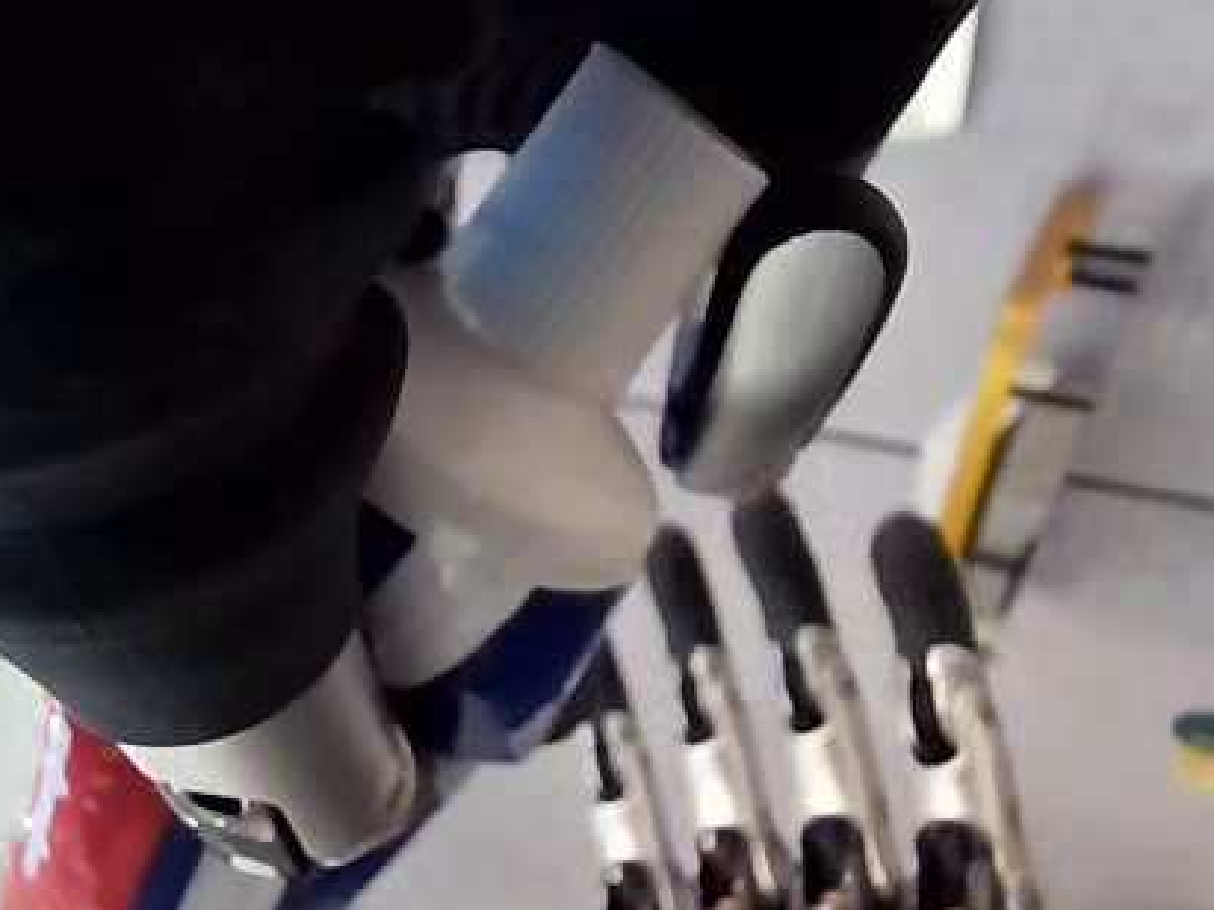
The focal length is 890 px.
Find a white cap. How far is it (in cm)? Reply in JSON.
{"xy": [618, 199], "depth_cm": 8.1}
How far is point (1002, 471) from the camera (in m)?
0.473
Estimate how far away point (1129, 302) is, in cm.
47.9
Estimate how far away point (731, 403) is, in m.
0.122
